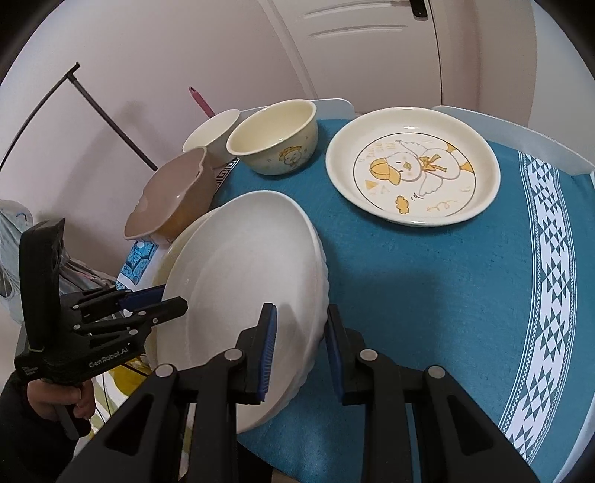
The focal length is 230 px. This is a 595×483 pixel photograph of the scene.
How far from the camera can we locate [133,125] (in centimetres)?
48.0

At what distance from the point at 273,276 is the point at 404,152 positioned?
0.166 metres

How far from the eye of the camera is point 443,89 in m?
0.654

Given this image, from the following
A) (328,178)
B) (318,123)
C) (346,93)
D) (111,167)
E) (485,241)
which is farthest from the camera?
(346,93)

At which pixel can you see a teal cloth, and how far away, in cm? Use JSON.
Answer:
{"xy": [446, 279], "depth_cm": 12.8}

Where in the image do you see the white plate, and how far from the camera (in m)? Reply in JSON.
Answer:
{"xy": [242, 282], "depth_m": 0.146}

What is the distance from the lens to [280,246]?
0.139 m

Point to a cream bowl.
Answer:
[275, 138]

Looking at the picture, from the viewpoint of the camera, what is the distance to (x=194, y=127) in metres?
0.666

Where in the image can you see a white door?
(372, 48)

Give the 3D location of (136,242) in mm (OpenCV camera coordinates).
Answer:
(-231, -17, 268)

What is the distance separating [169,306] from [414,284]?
6.88 inches

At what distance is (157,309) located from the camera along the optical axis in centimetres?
14.2

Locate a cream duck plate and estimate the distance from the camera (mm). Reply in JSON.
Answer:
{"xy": [413, 167], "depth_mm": 174}

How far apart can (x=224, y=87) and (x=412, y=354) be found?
0.973m

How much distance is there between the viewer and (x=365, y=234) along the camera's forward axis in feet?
0.542

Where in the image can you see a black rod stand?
(111,124)

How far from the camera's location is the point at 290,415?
12.1 centimetres

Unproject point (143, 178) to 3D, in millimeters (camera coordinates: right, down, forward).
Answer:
(-500, -245, 585)

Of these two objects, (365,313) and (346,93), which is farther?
(346,93)

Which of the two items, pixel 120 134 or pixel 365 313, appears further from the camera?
pixel 120 134

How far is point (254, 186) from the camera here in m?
0.238
